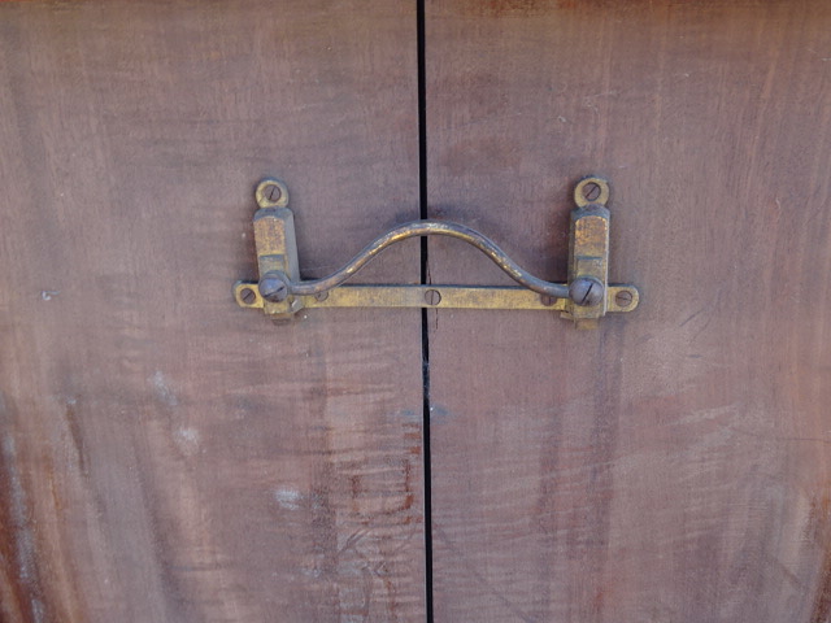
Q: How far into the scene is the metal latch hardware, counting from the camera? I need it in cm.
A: 48
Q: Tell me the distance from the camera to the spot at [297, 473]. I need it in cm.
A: 54
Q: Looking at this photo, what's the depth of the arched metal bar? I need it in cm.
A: 47
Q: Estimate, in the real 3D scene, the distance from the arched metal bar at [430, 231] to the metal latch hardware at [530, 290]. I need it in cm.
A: 5
